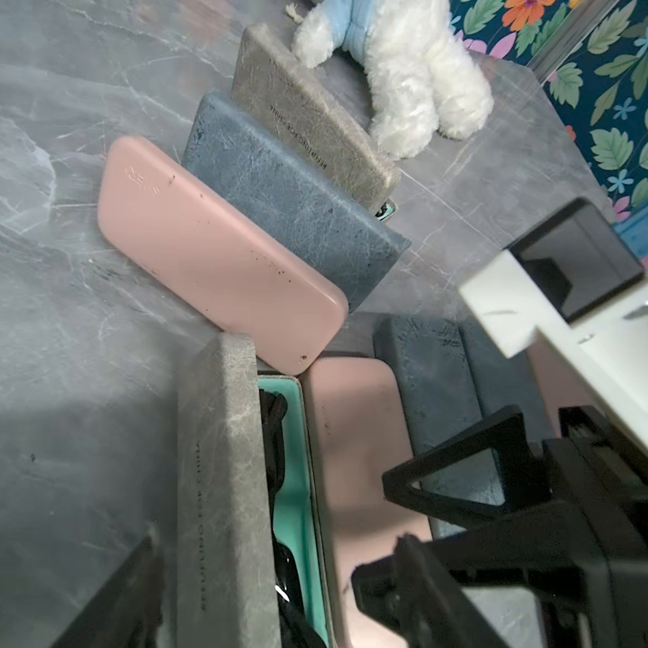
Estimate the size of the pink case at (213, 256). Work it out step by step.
True size ~ 16.3 cm
Edge pixels: (104, 172), (326, 344)
Apparent size = sqrt((326 - 104)**2 + (344 - 172)**2) = 281 px
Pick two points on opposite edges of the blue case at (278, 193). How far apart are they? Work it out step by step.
True size ~ 16.2 cm
Edge pixels: (193, 125), (382, 278)
Apparent size = sqrt((382 - 193)**2 + (278 - 125)**2) = 243 px
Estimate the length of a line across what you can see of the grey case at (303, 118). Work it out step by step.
True size ~ 15.8 cm
Edge pixels: (239, 51), (383, 202)
Apparent size = sqrt((383 - 239)**2 + (202 - 51)**2) = 209 px
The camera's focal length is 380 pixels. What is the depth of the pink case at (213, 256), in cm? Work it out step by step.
Distance = focal length * true size / apparent size = 380 * 16.3 / 281 = 22.0 cm
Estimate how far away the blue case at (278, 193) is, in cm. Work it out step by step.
Distance = focal length * true size / apparent size = 380 * 16.2 / 243 = 25.3 cm
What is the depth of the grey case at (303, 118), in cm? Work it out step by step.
Distance = focal length * true size / apparent size = 380 * 15.8 / 209 = 28.7 cm
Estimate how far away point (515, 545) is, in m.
0.104
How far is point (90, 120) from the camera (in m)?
0.306
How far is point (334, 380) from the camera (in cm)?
24.8
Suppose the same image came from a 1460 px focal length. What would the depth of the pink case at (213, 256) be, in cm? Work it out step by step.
Distance = focal length * true size / apparent size = 1460 * 16.3 / 281 = 84.7 cm
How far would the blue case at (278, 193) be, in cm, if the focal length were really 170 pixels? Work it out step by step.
Distance = focal length * true size / apparent size = 170 * 16.2 / 243 = 11.3 cm
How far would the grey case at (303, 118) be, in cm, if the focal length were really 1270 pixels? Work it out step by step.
Distance = focal length * true size / apparent size = 1270 * 15.8 / 209 = 96.0 cm
